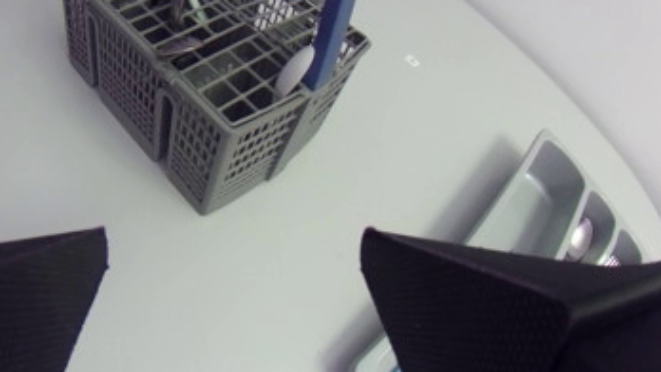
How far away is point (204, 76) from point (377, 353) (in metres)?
0.217

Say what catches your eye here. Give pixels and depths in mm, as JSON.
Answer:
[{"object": "basket", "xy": [217, 74], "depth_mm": 247}, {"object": "organizer", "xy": [561, 219], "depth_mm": 432}]

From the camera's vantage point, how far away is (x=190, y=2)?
9.78 inches

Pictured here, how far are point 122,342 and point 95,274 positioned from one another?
206 millimetres

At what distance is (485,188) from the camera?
459 millimetres

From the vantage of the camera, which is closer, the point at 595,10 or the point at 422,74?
the point at 422,74

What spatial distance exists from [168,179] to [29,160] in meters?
0.119

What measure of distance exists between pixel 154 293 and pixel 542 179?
0.441m

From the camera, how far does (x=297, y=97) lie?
25.8cm

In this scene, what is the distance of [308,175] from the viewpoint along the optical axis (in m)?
0.382

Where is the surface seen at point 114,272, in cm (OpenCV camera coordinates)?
(-14.9, 6.6, 27.6)

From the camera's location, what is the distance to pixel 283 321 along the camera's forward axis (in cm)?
30.9

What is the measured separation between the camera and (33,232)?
0.262m

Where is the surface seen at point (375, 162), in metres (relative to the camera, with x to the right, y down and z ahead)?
(0.043, -0.022, 0.418)

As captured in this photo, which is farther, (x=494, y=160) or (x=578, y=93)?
(x=578, y=93)

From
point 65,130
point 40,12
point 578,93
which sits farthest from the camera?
point 578,93

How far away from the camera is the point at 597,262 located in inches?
16.13

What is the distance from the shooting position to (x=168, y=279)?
0.290 meters
